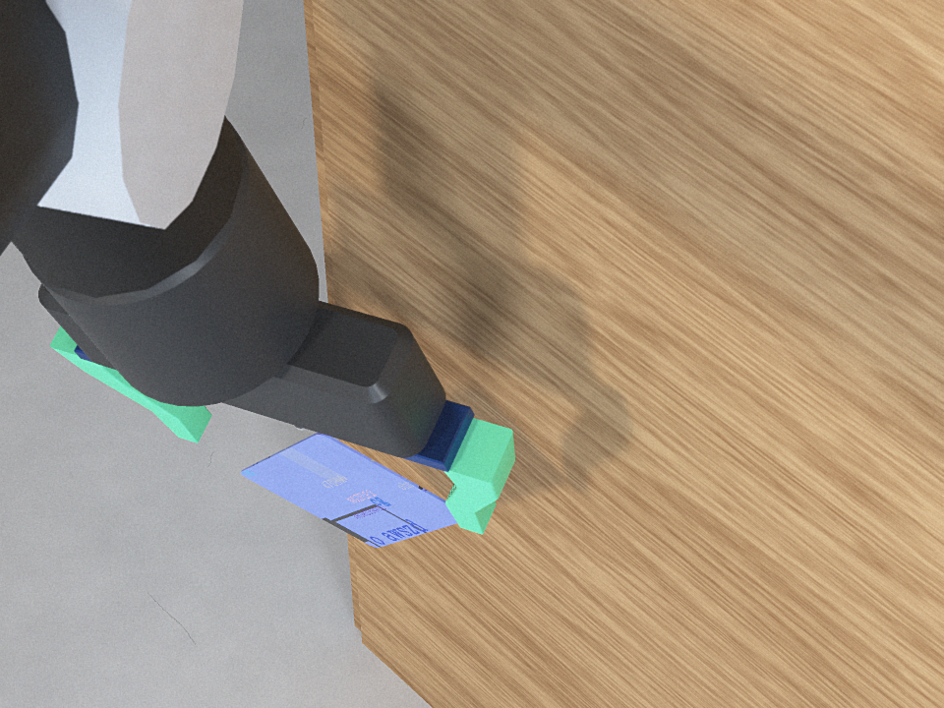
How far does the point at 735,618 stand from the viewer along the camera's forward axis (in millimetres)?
637

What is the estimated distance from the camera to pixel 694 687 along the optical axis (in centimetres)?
68.4

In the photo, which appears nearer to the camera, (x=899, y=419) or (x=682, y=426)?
(x=899, y=419)

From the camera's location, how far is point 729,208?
0.520 m

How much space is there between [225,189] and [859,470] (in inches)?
7.12

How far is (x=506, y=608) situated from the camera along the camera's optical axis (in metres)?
0.762

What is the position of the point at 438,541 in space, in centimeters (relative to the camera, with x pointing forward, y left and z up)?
(77.5, 1.3, -7.0)

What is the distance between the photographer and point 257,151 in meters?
1.088

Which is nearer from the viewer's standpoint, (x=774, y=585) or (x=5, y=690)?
(x=774, y=585)

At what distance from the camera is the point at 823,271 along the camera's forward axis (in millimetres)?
506

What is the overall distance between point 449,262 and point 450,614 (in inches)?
8.08

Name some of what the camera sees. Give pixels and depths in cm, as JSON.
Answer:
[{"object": "card", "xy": [350, 491], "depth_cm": 65.7}]

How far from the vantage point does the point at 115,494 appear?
94.9 cm

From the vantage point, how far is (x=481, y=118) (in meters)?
0.584

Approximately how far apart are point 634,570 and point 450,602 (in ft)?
0.477

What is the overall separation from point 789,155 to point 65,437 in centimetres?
55.3

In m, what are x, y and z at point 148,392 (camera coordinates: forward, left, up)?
(0.541, 0.084, -0.010)

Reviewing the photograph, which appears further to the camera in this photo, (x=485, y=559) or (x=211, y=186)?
(x=485, y=559)
